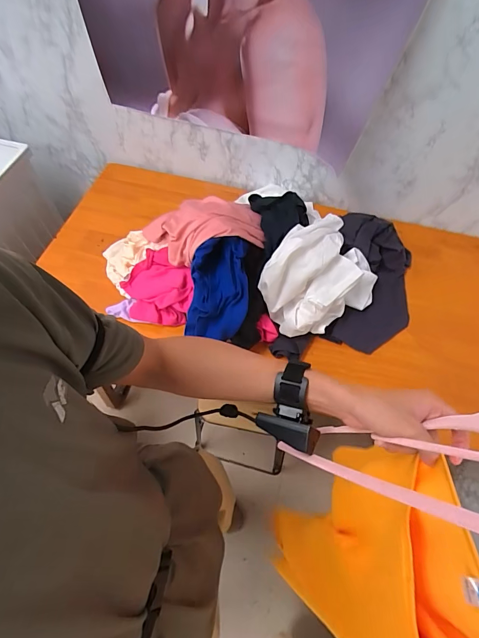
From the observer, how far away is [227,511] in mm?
589

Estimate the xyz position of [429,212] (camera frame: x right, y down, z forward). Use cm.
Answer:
(50.0, -28.2, 95.1)

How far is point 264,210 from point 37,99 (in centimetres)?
77.5

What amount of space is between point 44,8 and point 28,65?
177 mm

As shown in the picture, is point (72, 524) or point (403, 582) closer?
point (72, 524)

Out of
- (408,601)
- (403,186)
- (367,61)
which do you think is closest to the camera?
(408,601)

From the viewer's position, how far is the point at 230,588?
119.9cm

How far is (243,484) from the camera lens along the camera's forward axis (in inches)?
52.16

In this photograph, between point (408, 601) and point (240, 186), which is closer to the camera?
point (408, 601)

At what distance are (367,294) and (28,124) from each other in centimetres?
113.4

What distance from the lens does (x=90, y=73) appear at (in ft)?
2.97

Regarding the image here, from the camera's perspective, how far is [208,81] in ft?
2.72

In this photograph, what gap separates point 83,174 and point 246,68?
2.191ft

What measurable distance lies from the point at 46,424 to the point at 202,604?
33.8 cm

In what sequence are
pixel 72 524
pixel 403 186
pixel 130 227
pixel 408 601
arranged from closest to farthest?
pixel 72 524, pixel 408 601, pixel 403 186, pixel 130 227

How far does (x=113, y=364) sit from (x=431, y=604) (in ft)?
1.41

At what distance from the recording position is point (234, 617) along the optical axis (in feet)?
3.78

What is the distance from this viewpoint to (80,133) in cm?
108.7

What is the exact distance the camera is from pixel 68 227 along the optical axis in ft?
3.28

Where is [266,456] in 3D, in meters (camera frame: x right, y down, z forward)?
(0.094, 0.484, 1.277)

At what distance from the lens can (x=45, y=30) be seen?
2.839ft

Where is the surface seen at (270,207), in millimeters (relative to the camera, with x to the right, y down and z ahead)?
(71, -258, 831)
